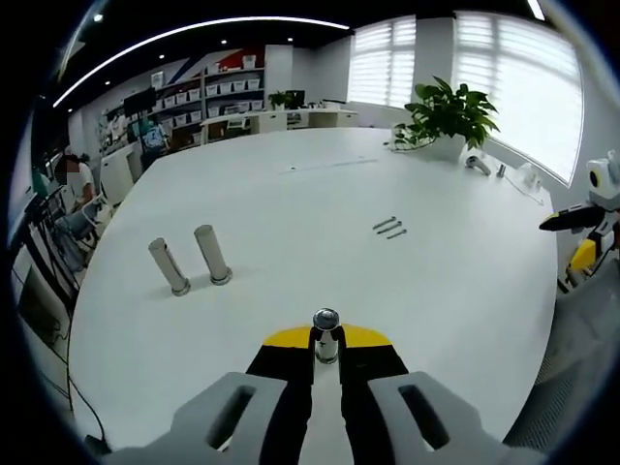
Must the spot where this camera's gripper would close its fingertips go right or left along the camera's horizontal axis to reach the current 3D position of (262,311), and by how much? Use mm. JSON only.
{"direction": "left", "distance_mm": 60}

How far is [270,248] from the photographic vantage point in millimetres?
244

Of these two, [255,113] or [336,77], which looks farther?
[336,77]

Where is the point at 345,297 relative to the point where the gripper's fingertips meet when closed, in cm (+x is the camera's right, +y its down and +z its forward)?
(1.8, 0.0, 7.8)

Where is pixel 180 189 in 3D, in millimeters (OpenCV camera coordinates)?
(-327, -110, 382)

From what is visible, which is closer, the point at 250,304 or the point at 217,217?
the point at 250,304

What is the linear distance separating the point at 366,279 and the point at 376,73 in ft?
12.827

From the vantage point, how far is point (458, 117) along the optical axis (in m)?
0.559

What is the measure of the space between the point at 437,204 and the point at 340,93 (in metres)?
4.503

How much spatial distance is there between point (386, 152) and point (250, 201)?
1.733ft

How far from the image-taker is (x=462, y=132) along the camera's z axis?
58.0 centimetres

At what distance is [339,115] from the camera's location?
2.797m

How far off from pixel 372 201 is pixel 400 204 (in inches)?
2.06

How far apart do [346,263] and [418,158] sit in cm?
60.5

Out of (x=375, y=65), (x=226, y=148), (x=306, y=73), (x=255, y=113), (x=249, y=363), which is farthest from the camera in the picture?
(x=306, y=73)

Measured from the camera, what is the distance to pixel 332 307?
184mm

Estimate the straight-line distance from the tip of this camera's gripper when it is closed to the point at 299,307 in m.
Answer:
0.071

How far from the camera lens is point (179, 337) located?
5.49 inches

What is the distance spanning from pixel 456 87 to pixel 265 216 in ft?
9.193

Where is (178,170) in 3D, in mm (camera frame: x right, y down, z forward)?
(-438, -201, 490)

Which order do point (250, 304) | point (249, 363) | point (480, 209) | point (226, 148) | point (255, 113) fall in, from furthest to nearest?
point (255, 113) → point (226, 148) → point (480, 209) → point (250, 304) → point (249, 363)

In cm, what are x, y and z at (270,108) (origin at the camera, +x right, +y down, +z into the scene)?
(-85.4, -210.5, 283.3)

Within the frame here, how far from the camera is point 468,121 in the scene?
55.2 centimetres

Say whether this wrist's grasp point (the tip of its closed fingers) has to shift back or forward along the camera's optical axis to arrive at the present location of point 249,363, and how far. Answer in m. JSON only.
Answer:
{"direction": "forward", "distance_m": 0.019}

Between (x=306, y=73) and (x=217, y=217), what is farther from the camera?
(x=306, y=73)

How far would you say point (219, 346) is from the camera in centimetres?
14.2

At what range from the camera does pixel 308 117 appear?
3753mm
